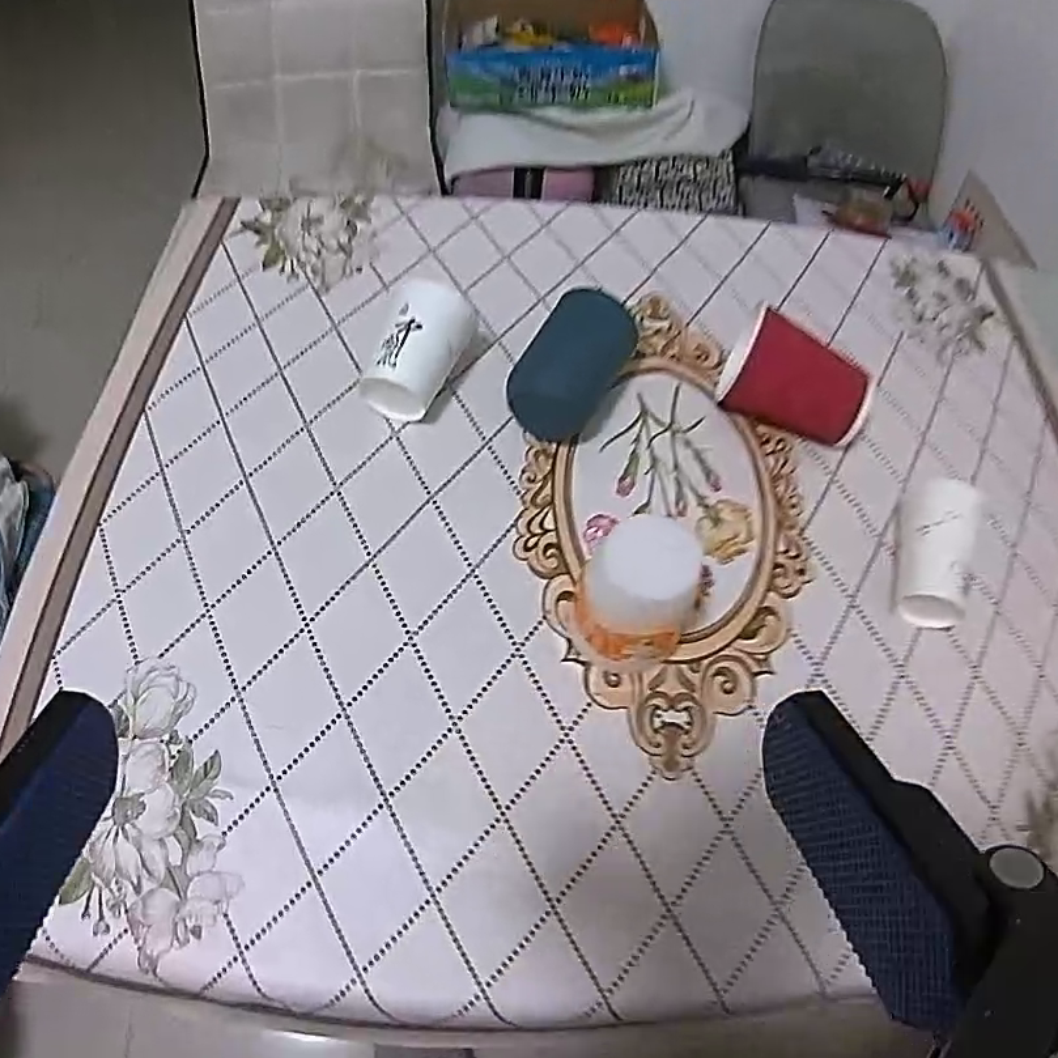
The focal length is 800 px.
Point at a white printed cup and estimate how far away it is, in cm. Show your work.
Location: (419, 348)
Opposite edges: (396, 423), (452, 287)
Size in the image = sqrt((452 - 396)^2 + (423 - 287)^2) = 147 px
Actual size: about 11.1 cm
Depth = focal length * actual size / size in the image = 800 * 11.1 / 147 = 60.4 cm
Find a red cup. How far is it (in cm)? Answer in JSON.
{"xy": [794, 377], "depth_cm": 55.4}
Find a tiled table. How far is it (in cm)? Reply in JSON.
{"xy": [301, 623], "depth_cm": 51.4}
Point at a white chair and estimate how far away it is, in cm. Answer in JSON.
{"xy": [314, 54], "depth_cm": 123.3}
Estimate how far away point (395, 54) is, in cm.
124.1
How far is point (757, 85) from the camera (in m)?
1.265
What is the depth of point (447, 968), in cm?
38.4
